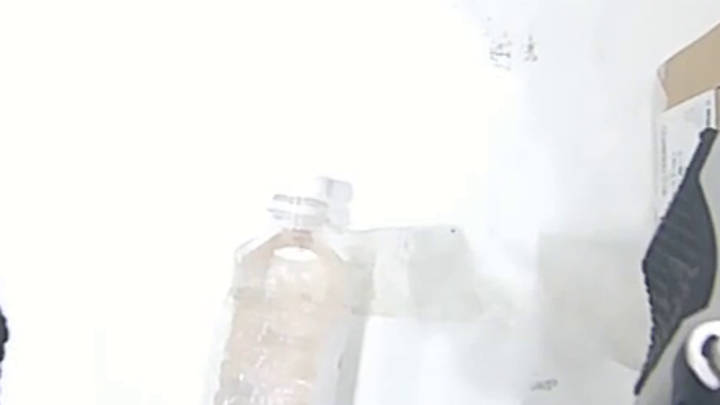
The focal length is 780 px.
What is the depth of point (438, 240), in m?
0.400
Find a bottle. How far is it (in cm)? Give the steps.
Location: (275, 399)
Edges: (219, 362), (339, 388)
Span in pixels = sqrt((339 - 219)^2 + (388 - 362)^2) = 123 px
Physical span ≈ 6.5 cm
Distance = focal length * physical span / span in pixels = 780 * 6.5 / 123 = 41.2 cm
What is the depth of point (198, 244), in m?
0.424
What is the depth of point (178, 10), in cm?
44.0
